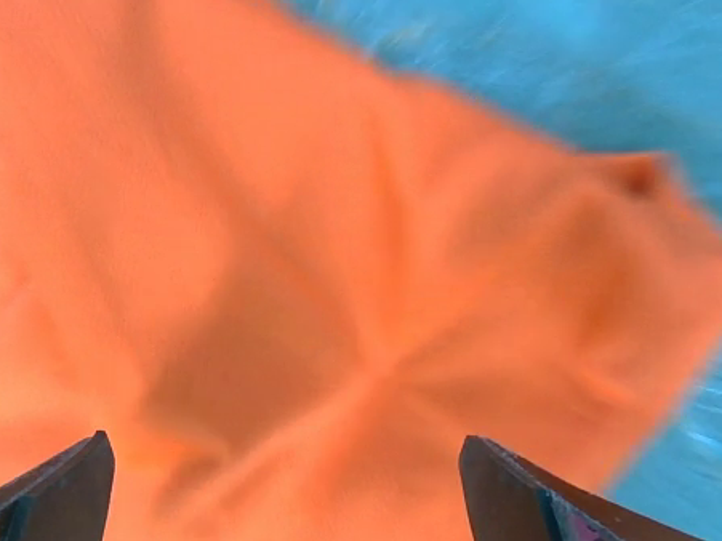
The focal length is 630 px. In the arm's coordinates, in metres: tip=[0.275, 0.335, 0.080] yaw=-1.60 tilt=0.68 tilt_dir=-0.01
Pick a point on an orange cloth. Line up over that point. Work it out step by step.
Orange cloth: at (229, 245)
Where the gripper would land: (288, 390)
Error right in the picture ~ -0.018 m
Error up in the picture ~ 0.047 m
Picture right, in the arm's axes = (cos(yaw), sin(yaw)) = (cos(-1.60), sin(-1.60)) = (-0.029, -1.000)
Picture up, in the arm's axes = (-sin(yaw), cos(yaw)) = (1.000, -0.029)
Move = error right * picture right + error up * picture up = -0.018 * (-0.029, -1.000) + 0.047 * (1.000, -0.029) = (0.048, 0.017) m
Goal = tip + move = (0.275, 0.335) + (0.048, 0.017) = (0.323, 0.352) m
Distance to move = sqrt(0.048**2 + 0.017**2) = 0.051 m
Already lined up (within 0.02 m)? 0.051 >= 0.02, so no
